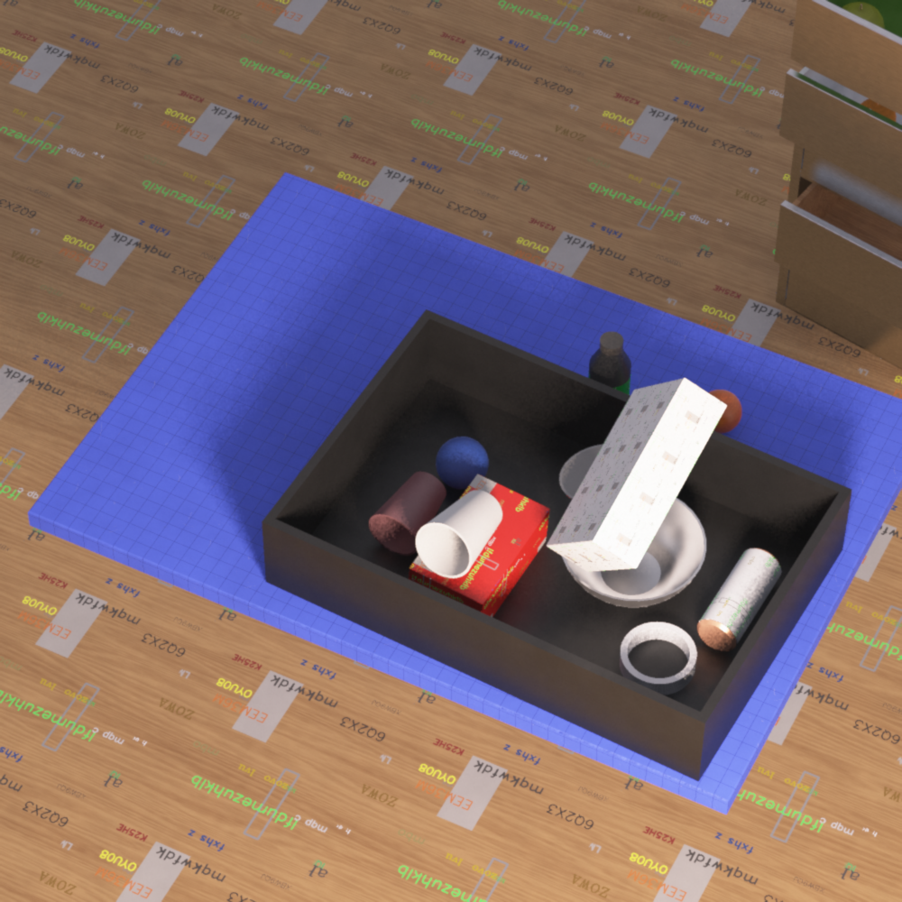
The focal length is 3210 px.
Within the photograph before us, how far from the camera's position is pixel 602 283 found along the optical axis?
17.438ft

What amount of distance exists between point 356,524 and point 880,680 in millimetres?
1106

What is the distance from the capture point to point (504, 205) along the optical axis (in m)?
5.430

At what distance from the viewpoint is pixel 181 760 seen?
15.438 ft

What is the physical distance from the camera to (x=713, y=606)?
3898 mm

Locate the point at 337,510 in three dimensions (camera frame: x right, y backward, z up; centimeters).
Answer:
(-14.3, -405.3, -7.5)

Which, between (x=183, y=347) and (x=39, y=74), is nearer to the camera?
(x=183, y=347)

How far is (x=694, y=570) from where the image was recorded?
154.82 inches

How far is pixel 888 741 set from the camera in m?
4.730

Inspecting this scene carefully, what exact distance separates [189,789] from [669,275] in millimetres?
1262

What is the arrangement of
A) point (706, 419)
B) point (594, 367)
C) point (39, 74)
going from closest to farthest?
point (706, 419) → point (594, 367) → point (39, 74)

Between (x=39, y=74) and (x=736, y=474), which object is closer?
(x=736, y=474)

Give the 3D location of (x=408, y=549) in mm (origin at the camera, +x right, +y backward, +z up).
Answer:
(-53, -4001, -123)

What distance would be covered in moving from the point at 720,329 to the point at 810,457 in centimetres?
115.6

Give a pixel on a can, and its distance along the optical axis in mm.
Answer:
[739,599], 3899 mm

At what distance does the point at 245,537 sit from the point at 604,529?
1.743 feet

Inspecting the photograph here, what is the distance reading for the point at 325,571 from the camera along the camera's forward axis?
389.5cm

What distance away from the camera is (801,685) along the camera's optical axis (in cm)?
479.5
